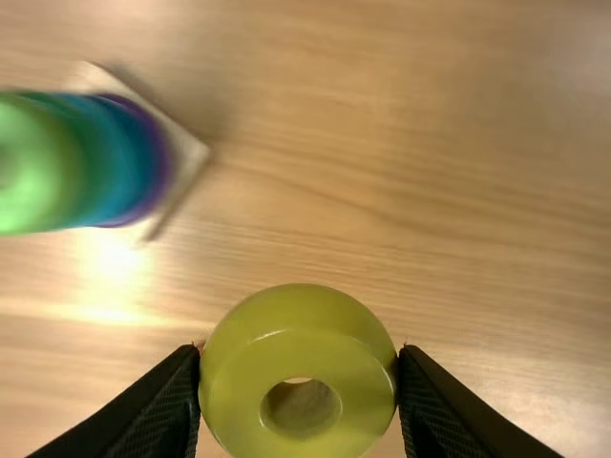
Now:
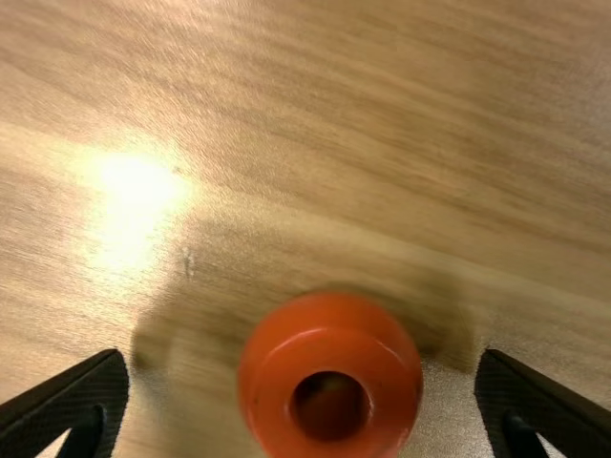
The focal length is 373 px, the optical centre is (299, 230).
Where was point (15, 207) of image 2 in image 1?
[86, 336]
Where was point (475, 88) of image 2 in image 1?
[235, 275]
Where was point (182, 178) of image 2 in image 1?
[143, 318]
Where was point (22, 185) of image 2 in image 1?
[87, 328]
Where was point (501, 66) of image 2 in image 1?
[242, 267]
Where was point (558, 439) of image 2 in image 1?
on the gripper
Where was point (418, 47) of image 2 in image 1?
[212, 265]
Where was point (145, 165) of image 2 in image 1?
[129, 315]
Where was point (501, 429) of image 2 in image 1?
on the gripper
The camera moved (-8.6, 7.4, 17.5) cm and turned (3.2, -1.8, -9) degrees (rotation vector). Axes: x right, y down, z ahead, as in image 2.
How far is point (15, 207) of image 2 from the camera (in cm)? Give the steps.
In image 1: (86, 336)
Lens distortion: small
Without the rotation = (86, 336) rotated by (-3.2, 1.8, 9) degrees = (83, 323)
Shift in y = 323 - 207 = 116 px
Pixels from centre = 323 - 230 = 93 px
Depth = (focal length * move down - pixels from centre * move ahead) / shift = (373 * 7.4 - 93 * 17.5) / 116 = (2760.2 - 1627.5) / 116 = 1132.7 / 116 = 9.8 cm
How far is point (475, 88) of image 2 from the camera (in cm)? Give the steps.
In image 1: (235, 275)
Lens distortion: small
Without the rotation = (235, 275) rotated by (-3.2, 1.8, 9) degrees = (239, 286)
Shift in x = 239 - 475 = -236 px
Pixels from centre = 239 - 299 = -60 px
Depth = (focal length * move right - pixels from centre * move ahead) / shift = (373 * (-8.6) - (-60) * 17.5) / (-236) = (-3207.8 - (-1050)) / (-236) = -2157.8 / (-236) = 9.1 cm
